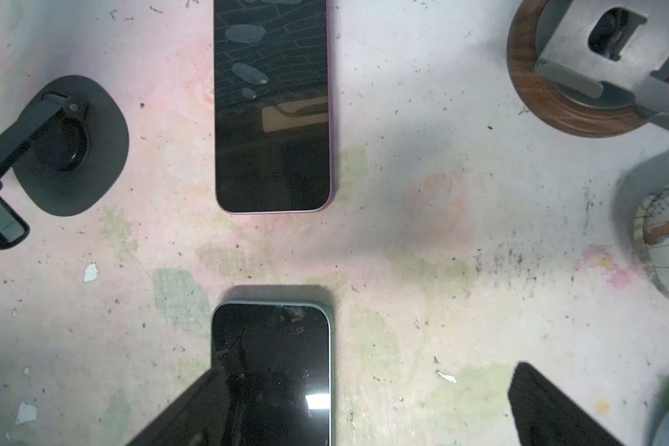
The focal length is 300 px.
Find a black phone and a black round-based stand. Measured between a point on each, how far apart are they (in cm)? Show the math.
Black phone: at (271, 80), depth ≈ 17.8 cm
Black round-based stand: at (71, 165), depth ≈ 19.4 cm
Difference in the image plane ≈ 14.0 cm
Depth difference = 19.4 − 17.8 = 1.6 cm
Total distance = √(difference in the image plane² + depth difference²) = √(14.0² + 1.6²) = 14.1 cm
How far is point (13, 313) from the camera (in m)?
0.198
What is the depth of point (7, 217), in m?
0.152
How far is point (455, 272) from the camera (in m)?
0.172
